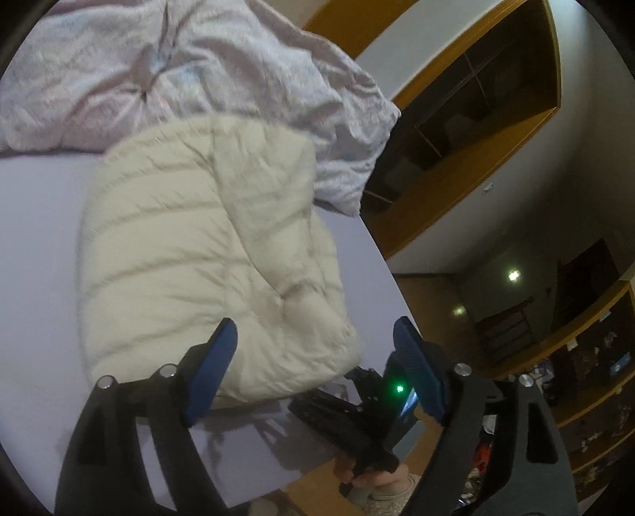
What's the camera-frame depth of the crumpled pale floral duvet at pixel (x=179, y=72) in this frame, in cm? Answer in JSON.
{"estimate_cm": 27.0}

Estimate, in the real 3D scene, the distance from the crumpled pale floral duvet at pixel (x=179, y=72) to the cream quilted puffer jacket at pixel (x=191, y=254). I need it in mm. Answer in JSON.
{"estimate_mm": 357}

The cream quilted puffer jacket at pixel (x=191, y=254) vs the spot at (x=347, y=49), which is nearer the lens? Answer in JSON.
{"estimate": "cream quilted puffer jacket at pixel (x=191, y=254)"}

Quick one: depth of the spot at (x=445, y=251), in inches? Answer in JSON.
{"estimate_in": 85.7}

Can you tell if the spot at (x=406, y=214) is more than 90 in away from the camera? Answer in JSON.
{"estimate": false}

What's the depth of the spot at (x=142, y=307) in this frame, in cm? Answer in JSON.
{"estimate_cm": 12.6}

